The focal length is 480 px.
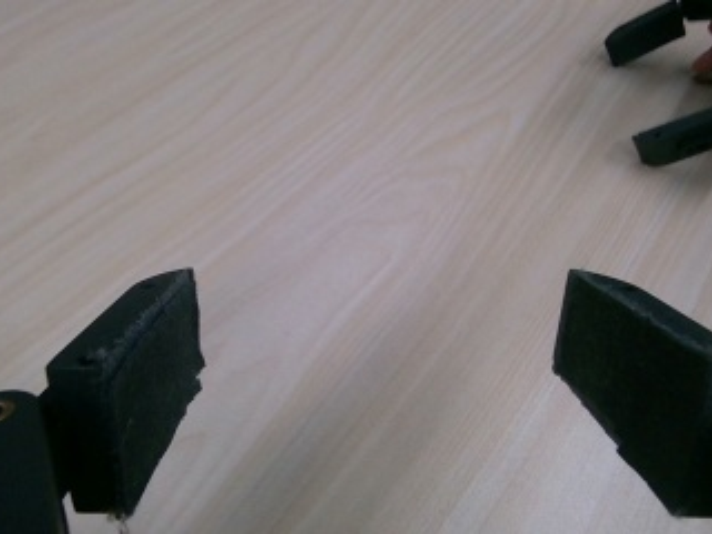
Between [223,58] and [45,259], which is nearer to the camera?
[45,259]

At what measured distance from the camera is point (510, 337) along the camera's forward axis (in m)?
0.214

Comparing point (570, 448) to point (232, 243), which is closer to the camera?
point (570, 448)

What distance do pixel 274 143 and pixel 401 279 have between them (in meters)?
0.105

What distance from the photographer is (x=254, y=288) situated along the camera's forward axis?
21.6 cm

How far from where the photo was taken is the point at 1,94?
10.54 inches

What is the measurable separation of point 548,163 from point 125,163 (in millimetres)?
228

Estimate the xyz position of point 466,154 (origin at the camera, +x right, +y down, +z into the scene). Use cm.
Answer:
(6.0, -6.2, 26.8)

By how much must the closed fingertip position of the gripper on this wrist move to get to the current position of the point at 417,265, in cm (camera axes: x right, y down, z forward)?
(2.4, -0.8, 11.5)

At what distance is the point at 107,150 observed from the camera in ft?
0.826

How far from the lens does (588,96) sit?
302mm

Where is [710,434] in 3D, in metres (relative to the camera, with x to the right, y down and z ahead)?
(0.048, 0.023, 0.067)

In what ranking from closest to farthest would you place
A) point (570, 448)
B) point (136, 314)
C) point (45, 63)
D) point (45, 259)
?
point (136, 314), point (570, 448), point (45, 259), point (45, 63)

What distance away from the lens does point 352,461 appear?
0.600 ft

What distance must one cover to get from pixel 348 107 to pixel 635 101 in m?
0.178

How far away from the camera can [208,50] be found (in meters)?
0.299

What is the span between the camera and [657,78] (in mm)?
315

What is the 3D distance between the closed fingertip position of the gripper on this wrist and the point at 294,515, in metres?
0.104

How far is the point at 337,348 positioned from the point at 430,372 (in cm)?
4.0

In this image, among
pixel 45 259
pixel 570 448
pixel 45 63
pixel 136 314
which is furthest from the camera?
pixel 45 63

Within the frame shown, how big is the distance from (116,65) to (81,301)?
161mm

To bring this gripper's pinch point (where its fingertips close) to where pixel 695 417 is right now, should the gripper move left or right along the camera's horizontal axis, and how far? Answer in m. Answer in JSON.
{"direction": "right", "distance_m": 0.042}

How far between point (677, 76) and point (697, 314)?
17.7 centimetres

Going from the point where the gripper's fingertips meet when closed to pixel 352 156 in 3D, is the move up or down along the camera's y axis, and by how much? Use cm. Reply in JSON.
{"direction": "up", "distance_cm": 6.7}

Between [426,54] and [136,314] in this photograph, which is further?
[426,54]

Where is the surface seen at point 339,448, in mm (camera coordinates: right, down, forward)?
(-7, 69, 185)

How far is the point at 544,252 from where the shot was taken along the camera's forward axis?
23.9cm
